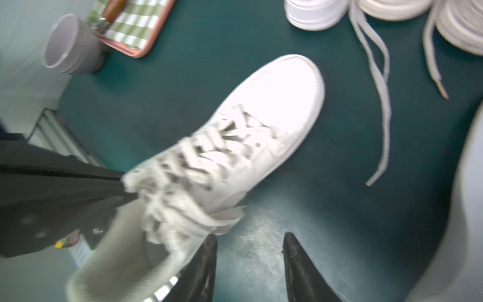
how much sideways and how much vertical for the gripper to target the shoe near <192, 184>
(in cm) left: 4.2 centimetres and up: 0.4 centimetres
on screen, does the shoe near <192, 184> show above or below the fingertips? above
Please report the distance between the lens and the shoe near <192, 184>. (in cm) approximately 13.6 centimetres
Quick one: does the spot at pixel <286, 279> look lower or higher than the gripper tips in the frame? lower
